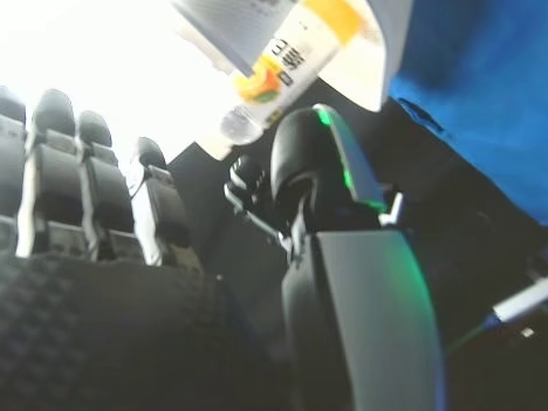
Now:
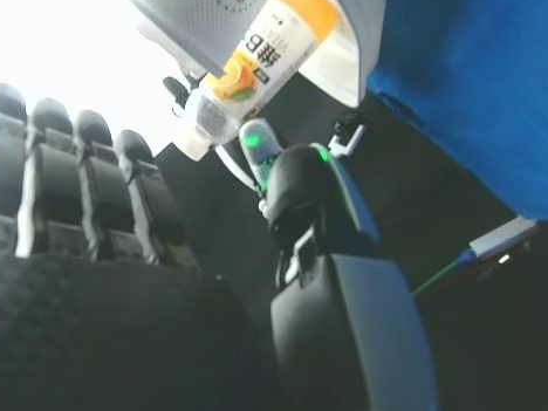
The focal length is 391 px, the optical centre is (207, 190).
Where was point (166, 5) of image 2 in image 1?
[205, 8]
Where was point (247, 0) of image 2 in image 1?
[279, 4]
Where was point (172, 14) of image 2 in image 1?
[210, 17]
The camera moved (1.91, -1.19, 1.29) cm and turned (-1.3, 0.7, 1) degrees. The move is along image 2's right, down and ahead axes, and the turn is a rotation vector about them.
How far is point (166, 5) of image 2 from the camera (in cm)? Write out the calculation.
In image 1: (205, 8)
Lens distortion: small
With the camera's turn undone = (205, 8) rotated by (1.3, -0.7, -1) degrees = (197, -3)
Shift in x = 197 - 166 = 31 px
Pixels from centre = 197 - 207 = -10 px
Depth = (focal length × move right - pixels from centre × move ahead) / shift = (391 × 1.91 - (-10) × 1.29) / 31 = (746.81 - (-12.9)) / 31 = 759.71 / 31 = 24.5 cm
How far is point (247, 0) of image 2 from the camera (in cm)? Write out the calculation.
In image 1: (279, 4)
Lens distortion: small
With the camera's turn undone = (279, 4) rotated by (1.3, -0.7, -1) degrees = (271, -8)
Shift in x = 271 - 247 = 24 px
Pixels from centre = 271 - 207 = 64 px
Depth = (focal length × move right - pixels from centre × move ahead) / shift = (391 × 1.91 - 64 × 1.29) / 24 = (746.81 - 82.56) / 24 = 664.25 / 24 = 27.7 cm
